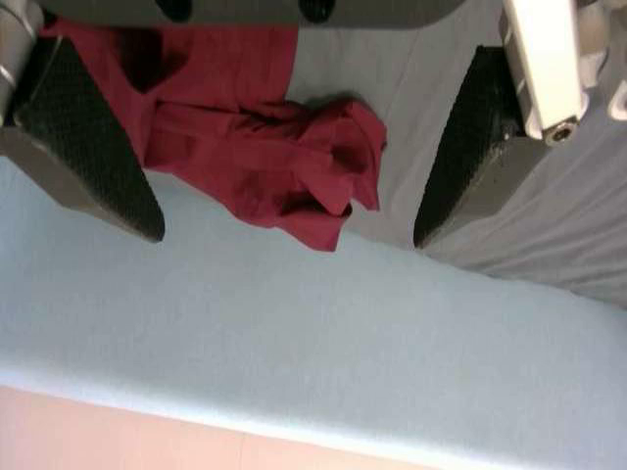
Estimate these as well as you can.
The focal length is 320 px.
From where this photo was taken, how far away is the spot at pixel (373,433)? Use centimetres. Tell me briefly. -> About 71.0 centimetres.
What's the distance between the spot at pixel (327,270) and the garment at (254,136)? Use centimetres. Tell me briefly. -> About 42.0 centimetres.
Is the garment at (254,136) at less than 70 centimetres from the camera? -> yes
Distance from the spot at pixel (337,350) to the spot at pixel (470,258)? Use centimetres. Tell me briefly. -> ~34.1 centimetres
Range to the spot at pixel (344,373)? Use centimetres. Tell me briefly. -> Estimated at 73.2 centimetres.
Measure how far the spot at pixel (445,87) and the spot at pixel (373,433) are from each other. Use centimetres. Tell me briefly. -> Close to 58.0 centimetres.
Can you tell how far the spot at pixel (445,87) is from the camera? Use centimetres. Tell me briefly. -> Close to 35.8 centimetres.
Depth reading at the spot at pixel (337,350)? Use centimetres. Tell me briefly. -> About 74.1 centimetres.
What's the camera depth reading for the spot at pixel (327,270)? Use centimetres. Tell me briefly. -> About 77.5 centimetres from the camera.
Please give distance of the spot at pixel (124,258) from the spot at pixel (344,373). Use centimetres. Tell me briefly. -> I get 53.7 centimetres.
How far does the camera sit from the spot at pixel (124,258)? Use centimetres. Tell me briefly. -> It's roughly 71.3 centimetres from the lens.
